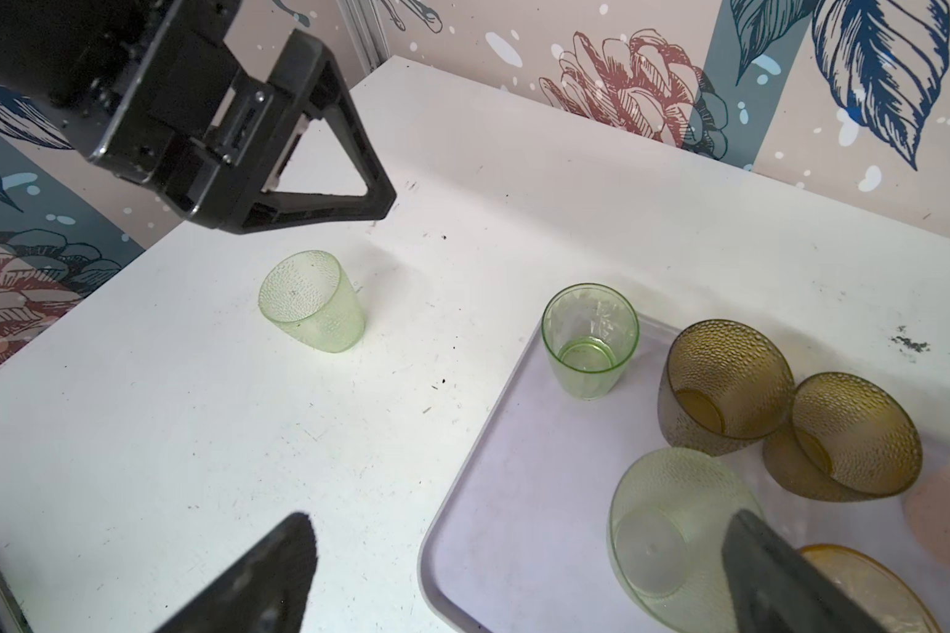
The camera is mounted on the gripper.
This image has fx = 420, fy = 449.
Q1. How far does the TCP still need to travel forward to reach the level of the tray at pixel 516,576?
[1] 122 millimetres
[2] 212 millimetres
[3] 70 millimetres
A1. 1

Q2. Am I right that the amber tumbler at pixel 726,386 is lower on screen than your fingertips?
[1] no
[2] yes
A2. 1

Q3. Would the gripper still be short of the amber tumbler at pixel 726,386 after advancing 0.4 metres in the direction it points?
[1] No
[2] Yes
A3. 1

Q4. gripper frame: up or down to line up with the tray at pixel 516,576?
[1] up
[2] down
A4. 2

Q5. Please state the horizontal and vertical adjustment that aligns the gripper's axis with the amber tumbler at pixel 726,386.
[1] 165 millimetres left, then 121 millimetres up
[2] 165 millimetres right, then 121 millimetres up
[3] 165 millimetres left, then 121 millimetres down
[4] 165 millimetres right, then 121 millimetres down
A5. 4

